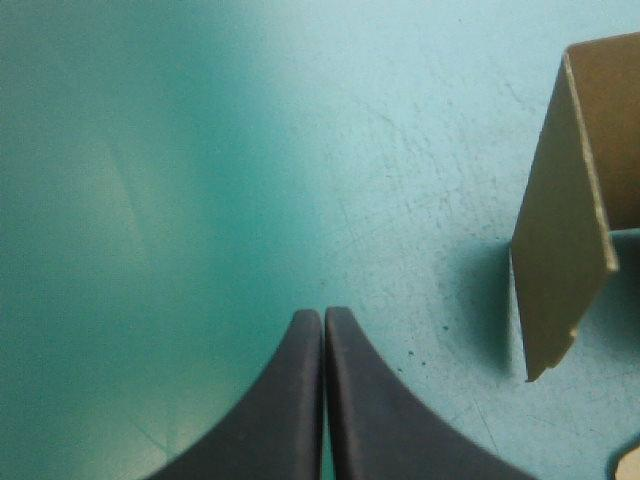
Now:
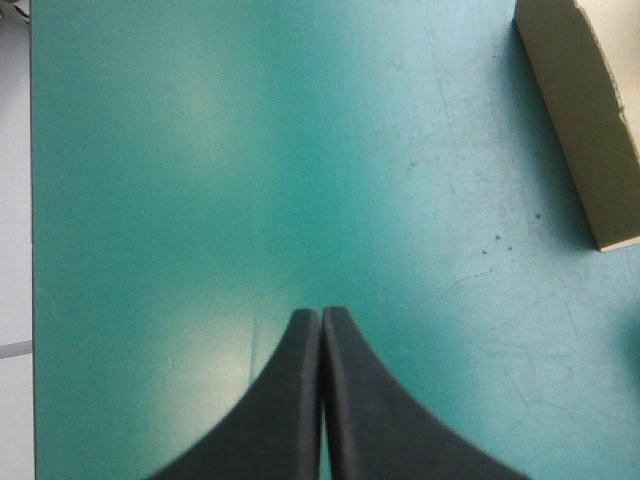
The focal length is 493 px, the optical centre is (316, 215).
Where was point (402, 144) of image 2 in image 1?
[311, 264]
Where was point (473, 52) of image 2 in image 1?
[369, 173]
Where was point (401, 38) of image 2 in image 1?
[302, 162]
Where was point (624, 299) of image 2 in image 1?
[535, 407]
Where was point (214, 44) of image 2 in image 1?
[118, 173]
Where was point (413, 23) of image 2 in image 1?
[312, 148]
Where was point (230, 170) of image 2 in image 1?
[137, 302]
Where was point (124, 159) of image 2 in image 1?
[19, 298]
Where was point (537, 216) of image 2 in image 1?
[445, 328]
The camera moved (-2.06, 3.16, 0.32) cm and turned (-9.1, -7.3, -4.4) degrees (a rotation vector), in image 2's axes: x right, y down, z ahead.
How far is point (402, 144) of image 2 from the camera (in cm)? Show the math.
Match in image 1: (311, 264)
Lens distortion: small
With the camera's turn undone = (311, 264) rotated by (9.1, 7.3, 4.4) degrees = (373, 187)
Parallax in y = 187 - 144 = 43 px
Pixels from centre = 187 - 215 = -28 px
Depth = (focal length * move down - pixels from centre * move ahead) / parallax = (493 * 3.16 - (-28) * 0.32) / 43 = (1557.88 - (-8.96)) / 43 = 1566.84 / 43 = 36.4 cm
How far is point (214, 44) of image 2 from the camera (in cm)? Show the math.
Match in image 1: (118, 173)
Lens distortion: small
With the camera's turn undone = (118, 173) rotated by (9.1, 7.3, 4.4) degrees = (190, 83)
Parallax in y = 83 - 44 = 39 px
Pixels from centre = 83 - 215 = -132 px
Depth = (focal length * move down - pixels from centre * move ahead) / parallax = (493 * 3.16 - (-132) * 0.32) / 39 = (1557.88 - (-42.24)) / 39 = 1600.12 / 39 = 41.0 cm
